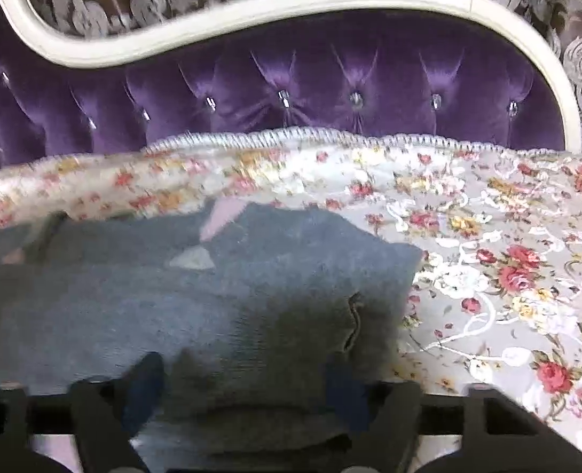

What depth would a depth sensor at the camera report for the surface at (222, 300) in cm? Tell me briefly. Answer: That's 20.4 cm.
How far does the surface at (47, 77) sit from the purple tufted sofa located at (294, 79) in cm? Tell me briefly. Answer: Close to 36.4 cm.
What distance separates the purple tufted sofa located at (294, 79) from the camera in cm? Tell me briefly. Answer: 42.5 cm, roughly.
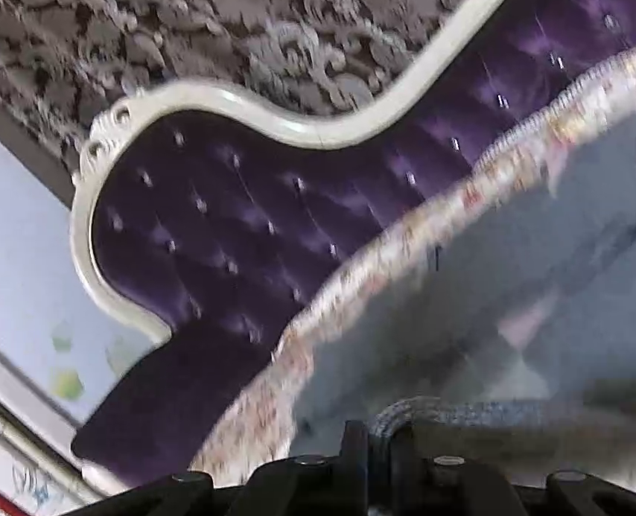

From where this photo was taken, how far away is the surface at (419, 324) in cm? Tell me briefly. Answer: Close to 45.7 cm.
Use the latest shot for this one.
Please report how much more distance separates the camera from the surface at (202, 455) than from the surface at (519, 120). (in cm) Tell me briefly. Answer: The surface at (202, 455) is 11.7 cm farther back.
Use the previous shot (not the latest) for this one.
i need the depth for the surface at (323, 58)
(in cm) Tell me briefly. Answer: I'd estimate 41.2 cm.
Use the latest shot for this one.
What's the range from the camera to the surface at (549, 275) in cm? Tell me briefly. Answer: Estimated at 33.8 cm.
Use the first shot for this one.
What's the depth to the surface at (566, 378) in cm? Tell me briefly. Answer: Somewhere near 14.9 cm.
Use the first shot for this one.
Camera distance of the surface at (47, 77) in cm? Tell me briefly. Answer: I'd estimate 47.1 cm.
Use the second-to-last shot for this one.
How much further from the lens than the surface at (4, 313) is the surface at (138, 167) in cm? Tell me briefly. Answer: I'd say 17.8 cm.
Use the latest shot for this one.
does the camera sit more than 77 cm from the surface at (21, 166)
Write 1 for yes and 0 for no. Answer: 1
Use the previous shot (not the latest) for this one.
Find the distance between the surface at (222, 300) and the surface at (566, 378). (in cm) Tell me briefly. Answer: ~18.3 cm
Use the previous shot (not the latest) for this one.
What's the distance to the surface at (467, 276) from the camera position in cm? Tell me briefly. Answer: About 21.9 cm.
